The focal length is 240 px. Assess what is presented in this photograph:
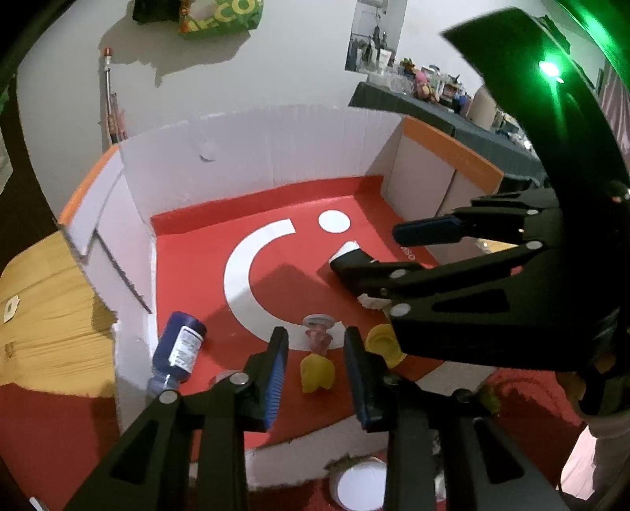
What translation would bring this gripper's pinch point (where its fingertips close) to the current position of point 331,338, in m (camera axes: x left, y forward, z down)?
(-0.010, 0.019, 0.007)

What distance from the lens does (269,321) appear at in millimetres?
166

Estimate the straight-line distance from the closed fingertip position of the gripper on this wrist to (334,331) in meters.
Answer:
0.039

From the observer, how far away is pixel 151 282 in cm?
17.1

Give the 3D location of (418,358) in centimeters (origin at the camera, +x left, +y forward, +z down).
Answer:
(-7.3, 15.4, 6.1)

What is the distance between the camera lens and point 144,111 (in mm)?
689

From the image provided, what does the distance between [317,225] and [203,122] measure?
14.4 cm

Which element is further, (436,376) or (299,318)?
(299,318)

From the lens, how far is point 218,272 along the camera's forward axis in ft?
0.613

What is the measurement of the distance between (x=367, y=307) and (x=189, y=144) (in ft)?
0.635

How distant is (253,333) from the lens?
0.159 meters

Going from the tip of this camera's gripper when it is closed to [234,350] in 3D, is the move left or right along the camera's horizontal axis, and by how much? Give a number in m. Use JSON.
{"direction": "left", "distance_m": 0.054}

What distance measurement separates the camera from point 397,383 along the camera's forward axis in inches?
2.90

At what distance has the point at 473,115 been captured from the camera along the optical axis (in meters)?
0.829

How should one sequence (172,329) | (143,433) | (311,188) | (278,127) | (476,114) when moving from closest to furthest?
1. (143,433)
2. (172,329)
3. (278,127)
4. (311,188)
5. (476,114)

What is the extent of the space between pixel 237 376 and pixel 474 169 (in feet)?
0.702

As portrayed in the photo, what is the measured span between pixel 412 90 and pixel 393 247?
1216 millimetres

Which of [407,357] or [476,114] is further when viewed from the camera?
[476,114]

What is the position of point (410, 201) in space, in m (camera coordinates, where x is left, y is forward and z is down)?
(-0.103, 0.241, -0.077)

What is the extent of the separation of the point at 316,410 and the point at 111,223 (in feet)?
0.580

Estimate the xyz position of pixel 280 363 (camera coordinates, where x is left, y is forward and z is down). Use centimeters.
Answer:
(1.5, 9.8, 3.9)

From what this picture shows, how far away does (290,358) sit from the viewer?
5.91 inches

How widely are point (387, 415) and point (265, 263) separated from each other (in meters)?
0.157

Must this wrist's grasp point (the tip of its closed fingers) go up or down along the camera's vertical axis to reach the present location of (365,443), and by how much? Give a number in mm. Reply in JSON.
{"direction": "down", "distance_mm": 47}

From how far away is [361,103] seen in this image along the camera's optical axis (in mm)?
1005

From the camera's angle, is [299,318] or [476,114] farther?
[476,114]

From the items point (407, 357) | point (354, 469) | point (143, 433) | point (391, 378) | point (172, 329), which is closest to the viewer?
point (143, 433)
